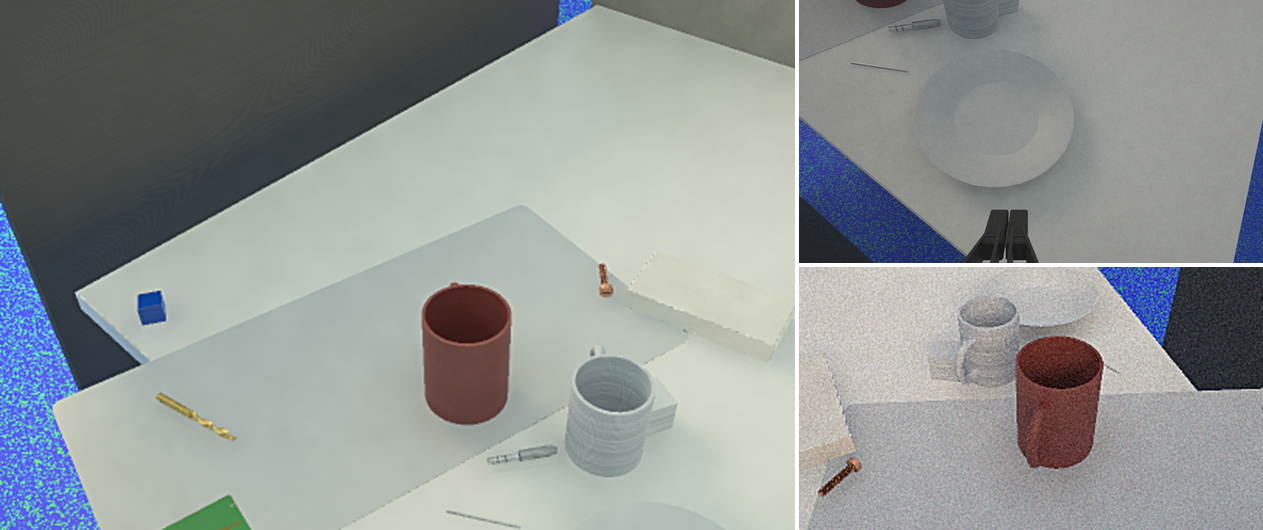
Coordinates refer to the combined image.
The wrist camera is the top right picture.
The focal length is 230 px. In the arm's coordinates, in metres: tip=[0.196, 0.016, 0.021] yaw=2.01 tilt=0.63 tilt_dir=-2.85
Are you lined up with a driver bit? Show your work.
Driver bit: pixel (879, 67)
Going straight down, the gripper lands at: (1005, 226)
Error right in the image ≈ -0.157 m
Error up in the image ≈ 0.174 m
Image right, in the arm's axes = (cos(yaw), sin(yaw)) = (cos(2.01), sin(2.01)) = (-0.425, 0.905)
Image up, in the arm's axes = (-sin(yaw), cos(yaw)) = (-0.905, -0.425)
Move = error right × image right + error up × image up = -0.157 × (-0.425, 0.905) + 0.174 × (-0.905, -0.425) = (-0.091, -0.216) m
Goal = tip + move = (0.196, 0.016) + (-0.091, -0.216) = (0.105, -0.200) m
Length of the move = √((-0.091)² + (-0.216)²) = 0.234 m
Lined up (within 0.02 m)? 0.234 ≥ 0.02, so no
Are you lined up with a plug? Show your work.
Plug: pixel (916, 25)
Going straight down, the gripper lands at: (1005, 226)
Error right in the image ≈ -0.126 m
Error up in the image ≈ 0.242 m
Image right, in the arm's axes = (cos(yaw), sin(yaw)) = (cos(2.01), sin(2.01)) = (-0.425, 0.905)
Image up, in the arm's axes = (-sin(yaw), cos(yaw)) = (-0.905, -0.425)
Move = error right × image right + error up × image up = -0.126 × (-0.425, 0.905) + 0.242 × (-0.905, -0.425) = (-0.165, -0.217) m
Goal = tip + move = (0.196, 0.016) + (-0.165, -0.217) = (0.031, -0.201) m
Length of the move = √((-0.165)² + (-0.217)²) = 0.273 m
Lined up (within 0.02 m)? 0.273 ≥ 0.02, so no
